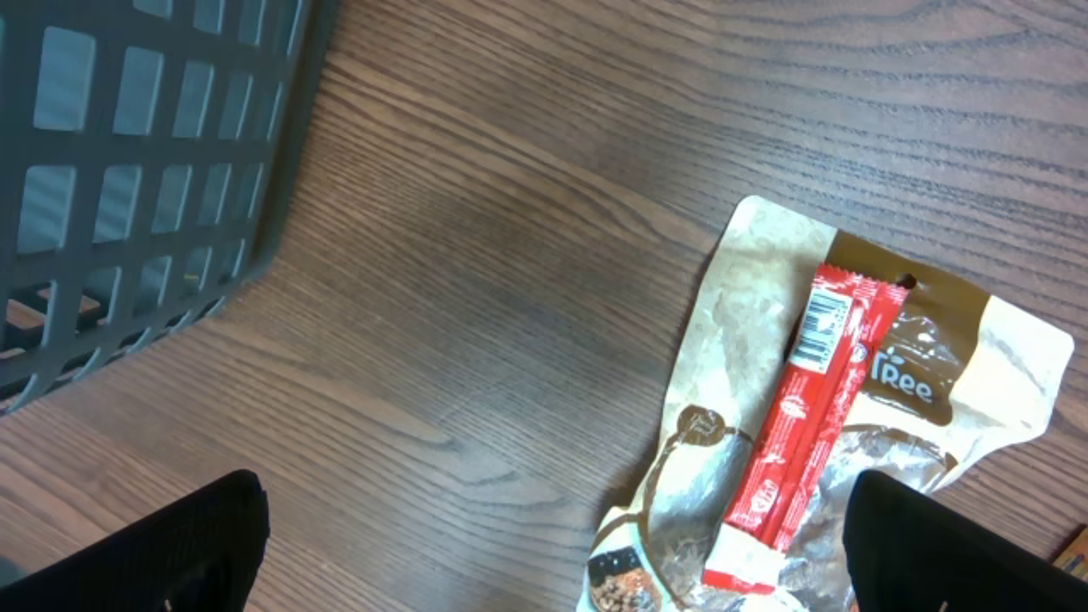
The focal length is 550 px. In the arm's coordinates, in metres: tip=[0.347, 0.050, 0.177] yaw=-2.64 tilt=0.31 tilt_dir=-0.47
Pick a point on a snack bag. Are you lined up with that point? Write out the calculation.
Snack bag: at (964, 366)
Spot straight below the gripper: (612, 303)
Error right in the image ≈ 0.148 m
Error up in the image ≈ -0.016 m
Image right, in the arm's axes = (cos(yaw), sin(yaw)) = (cos(-2.64), sin(-2.64)) = (-0.877, -0.481)
Image up, in the arm's axes = (-sin(yaw), cos(yaw)) = (0.481, -0.877)
Move = error right × image right + error up × image up = 0.148 × (-0.877, -0.481) + (-0.016) × (0.481, -0.877) = (-0.137, -0.057) m
New position = tip + move = (0.347, 0.050) + (-0.137, -0.057) = (0.210, -0.007) m
Distance to move = √((-0.137)² + (-0.057)²) = 0.148 m
Lined up (within 0.02 m)? 0.148 ≥ 0.02, so no
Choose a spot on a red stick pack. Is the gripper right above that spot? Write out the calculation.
Red stick pack: at (855, 303)
Spot straight below the gripper: (612, 303)
Error right in the image ≈ 0.098 m
Error up in the image ≈ 0.012 m
Image right, in the arm's axes = (cos(yaw), sin(yaw)) = (cos(-2.64), sin(-2.64)) = (-0.877, -0.481)
Image up, in the arm's axes = (-sin(yaw), cos(yaw)) = (0.481, -0.877)
Move = error right × image right + error up × image up = 0.098 × (-0.877, -0.481) + 0.012 × (0.481, -0.877) = (-0.080, -0.058) m
New position = tip + move = (0.347, 0.050) + (-0.080, -0.058) = (0.267, -0.008) m
Distance to move = √((-0.080)² + (-0.058)²) = 0.099 m
Lined up (within 0.02 m)? 0.099 ≥ 0.02, so no
